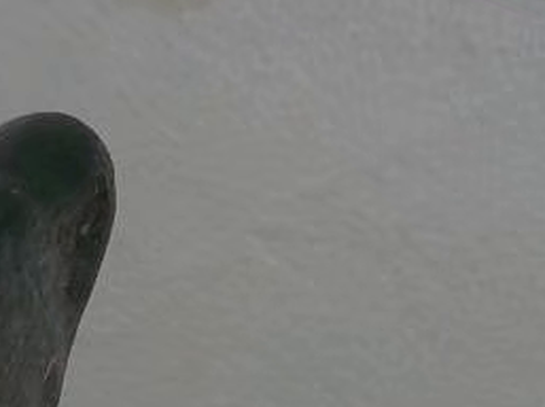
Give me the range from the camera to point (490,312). about 32.4 cm
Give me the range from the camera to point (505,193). about 29.7 cm
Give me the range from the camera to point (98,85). about 29.7 cm
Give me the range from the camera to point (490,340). about 33.1 cm
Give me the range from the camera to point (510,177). about 29.3 cm
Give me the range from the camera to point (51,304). about 8.6 cm
